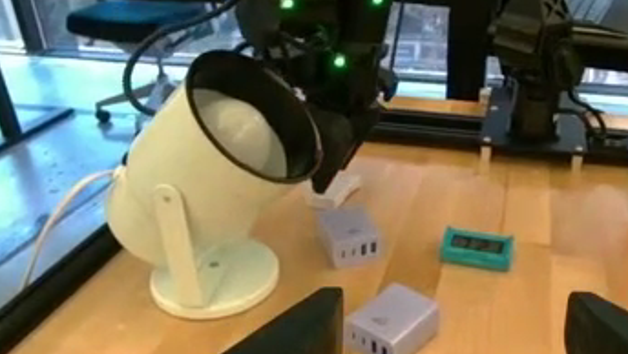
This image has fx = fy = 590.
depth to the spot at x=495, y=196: 61.2 cm.
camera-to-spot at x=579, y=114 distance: 71.4 cm.
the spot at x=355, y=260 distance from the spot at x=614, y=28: 69.0 cm.
